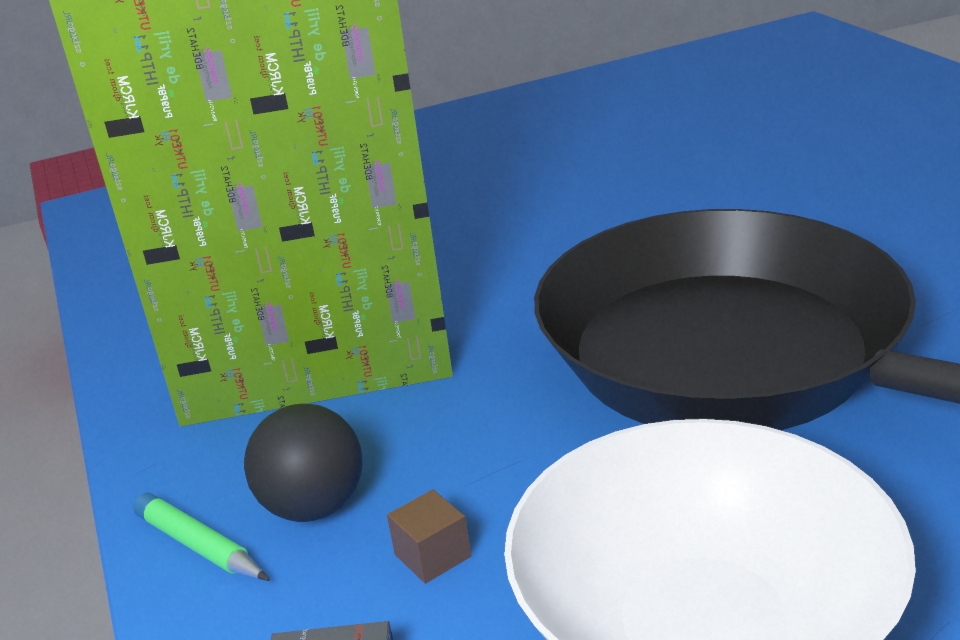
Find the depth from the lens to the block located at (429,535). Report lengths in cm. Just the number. 58.4
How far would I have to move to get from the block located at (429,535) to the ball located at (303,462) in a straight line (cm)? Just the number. 8.2
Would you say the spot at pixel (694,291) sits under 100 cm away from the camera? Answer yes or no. yes
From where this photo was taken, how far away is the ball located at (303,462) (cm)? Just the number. 61.0
